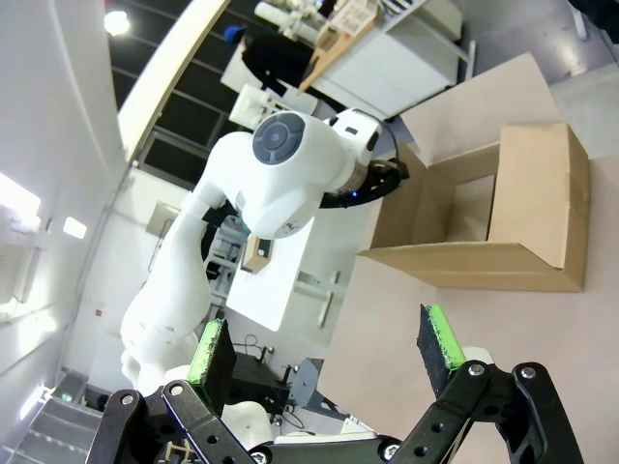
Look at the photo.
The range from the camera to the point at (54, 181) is eight feet.
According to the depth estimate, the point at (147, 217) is seventeen feet from the camera.
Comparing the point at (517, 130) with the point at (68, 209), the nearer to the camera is the point at (517, 130).
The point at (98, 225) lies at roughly fifteen feet from the camera.
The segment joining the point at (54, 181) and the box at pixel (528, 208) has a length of eleven feet.
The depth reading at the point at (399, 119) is ten feet.
